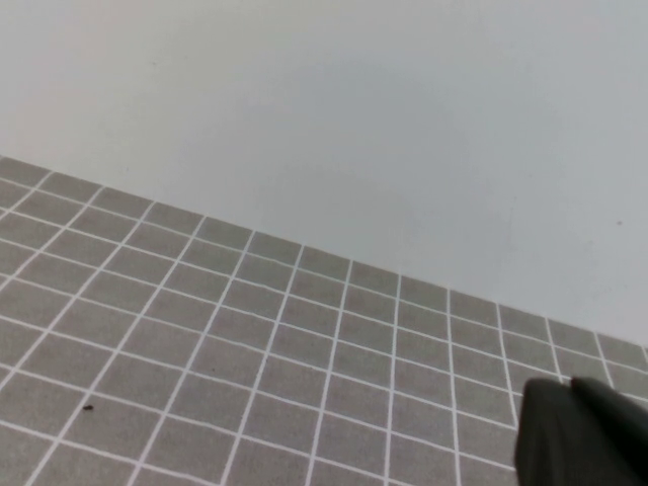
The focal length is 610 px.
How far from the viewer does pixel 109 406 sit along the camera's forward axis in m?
0.383

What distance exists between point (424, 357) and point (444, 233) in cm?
12.3

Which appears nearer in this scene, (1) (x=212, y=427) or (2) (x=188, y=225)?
(1) (x=212, y=427)

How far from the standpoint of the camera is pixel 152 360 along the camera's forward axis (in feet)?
1.394

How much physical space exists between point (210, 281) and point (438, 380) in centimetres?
20.2

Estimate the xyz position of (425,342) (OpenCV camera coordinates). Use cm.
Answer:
(8.6, 7.2, 51.2)

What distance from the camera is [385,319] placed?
0.526m

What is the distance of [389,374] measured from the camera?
1.541 ft

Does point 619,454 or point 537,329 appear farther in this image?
point 537,329

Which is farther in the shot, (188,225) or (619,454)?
(188,225)

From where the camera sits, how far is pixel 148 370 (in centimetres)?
41.7

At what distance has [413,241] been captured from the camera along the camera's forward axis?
0.566m

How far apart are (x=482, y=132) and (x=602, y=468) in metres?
0.446

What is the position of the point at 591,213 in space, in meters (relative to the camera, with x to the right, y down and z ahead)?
(0.228, -0.037, 0.523)

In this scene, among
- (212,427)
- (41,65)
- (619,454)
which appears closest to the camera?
(619,454)

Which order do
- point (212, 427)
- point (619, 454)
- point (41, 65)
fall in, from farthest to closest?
point (41, 65)
point (212, 427)
point (619, 454)

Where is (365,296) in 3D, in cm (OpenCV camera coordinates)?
(3.8, 3.6, 54.8)

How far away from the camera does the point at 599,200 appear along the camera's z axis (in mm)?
517

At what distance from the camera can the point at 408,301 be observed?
0.556 m

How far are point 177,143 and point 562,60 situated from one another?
0.325 m

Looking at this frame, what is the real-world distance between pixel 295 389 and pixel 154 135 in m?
0.268

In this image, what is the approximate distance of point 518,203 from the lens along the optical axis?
52.9 centimetres

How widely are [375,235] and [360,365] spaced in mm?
143
